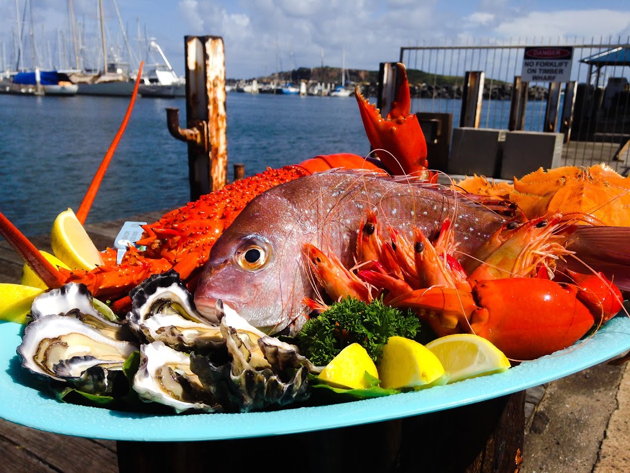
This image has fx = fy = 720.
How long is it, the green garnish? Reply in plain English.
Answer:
Measured along its longest side, the green garnish is about 84 mm.
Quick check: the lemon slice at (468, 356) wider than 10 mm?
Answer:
yes
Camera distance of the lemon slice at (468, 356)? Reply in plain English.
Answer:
In this image, the depth of the lemon slice at (468, 356) is roughly 459 mm.
